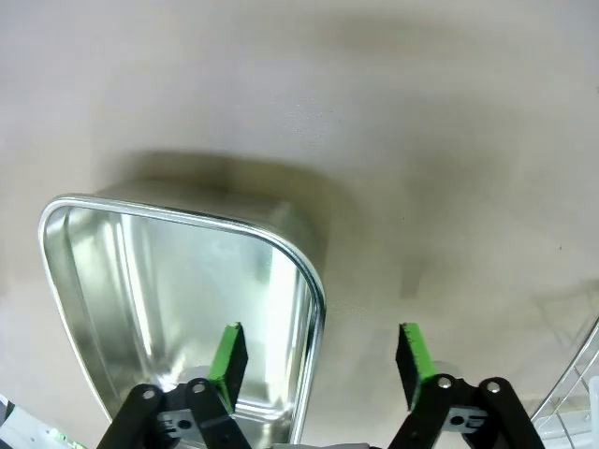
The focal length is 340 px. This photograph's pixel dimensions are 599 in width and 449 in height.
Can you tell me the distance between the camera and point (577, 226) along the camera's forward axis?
13.5 centimetres

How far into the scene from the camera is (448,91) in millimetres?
124

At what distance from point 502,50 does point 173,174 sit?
16.4cm

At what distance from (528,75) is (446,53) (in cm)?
4.0

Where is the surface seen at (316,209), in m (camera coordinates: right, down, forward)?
(0.008, -0.011, 0.154)

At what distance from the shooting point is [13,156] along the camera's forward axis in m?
0.17

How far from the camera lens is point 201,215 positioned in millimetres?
108

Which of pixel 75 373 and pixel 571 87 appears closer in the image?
pixel 571 87

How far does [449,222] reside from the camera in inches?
5.77

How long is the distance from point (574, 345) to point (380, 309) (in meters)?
0.15

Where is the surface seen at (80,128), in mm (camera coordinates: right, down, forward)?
(-121, -58, 155)

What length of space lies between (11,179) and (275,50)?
20.5 centimetres

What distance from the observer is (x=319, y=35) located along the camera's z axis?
12.3 cm

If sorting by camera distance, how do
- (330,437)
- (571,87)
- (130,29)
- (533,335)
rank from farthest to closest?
(330,437), (533,335), (130,29), (571,87)

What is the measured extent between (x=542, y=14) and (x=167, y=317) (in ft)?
0.81

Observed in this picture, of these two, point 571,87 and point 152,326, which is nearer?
point 571,87

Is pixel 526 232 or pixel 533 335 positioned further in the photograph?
pixel 533 335

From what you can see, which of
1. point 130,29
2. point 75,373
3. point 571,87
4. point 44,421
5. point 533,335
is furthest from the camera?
point 44,421

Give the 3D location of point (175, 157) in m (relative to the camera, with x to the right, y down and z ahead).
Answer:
(-0.060, -0.036, 0.154)

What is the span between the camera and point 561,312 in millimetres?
156

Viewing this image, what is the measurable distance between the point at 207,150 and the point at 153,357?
0.14 m

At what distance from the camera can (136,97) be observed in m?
0.14

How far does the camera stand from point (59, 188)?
0.17 m
